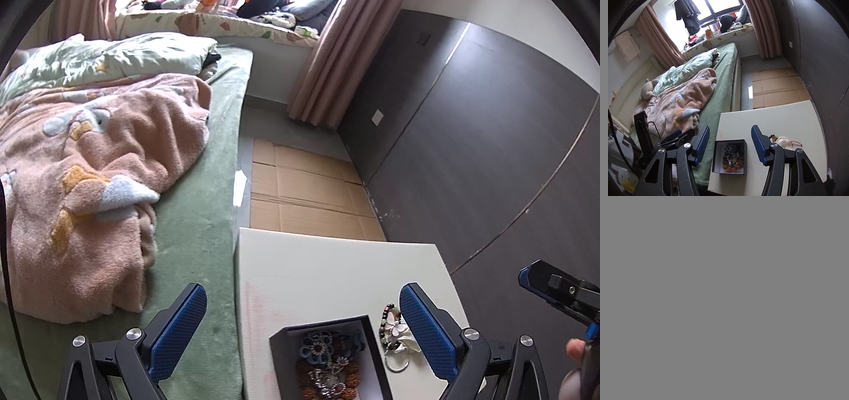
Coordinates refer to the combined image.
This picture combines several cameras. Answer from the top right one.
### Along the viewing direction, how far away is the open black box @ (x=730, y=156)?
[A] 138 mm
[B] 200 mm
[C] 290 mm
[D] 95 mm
[C]

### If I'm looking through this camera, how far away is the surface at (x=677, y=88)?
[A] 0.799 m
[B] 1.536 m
[A]

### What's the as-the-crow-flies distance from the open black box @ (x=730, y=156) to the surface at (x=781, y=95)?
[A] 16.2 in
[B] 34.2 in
[B]

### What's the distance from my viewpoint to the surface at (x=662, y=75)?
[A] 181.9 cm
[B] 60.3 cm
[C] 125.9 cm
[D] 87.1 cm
[C]

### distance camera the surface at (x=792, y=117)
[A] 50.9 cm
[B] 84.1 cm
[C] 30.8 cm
[C]

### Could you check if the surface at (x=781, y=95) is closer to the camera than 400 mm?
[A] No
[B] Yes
[A]

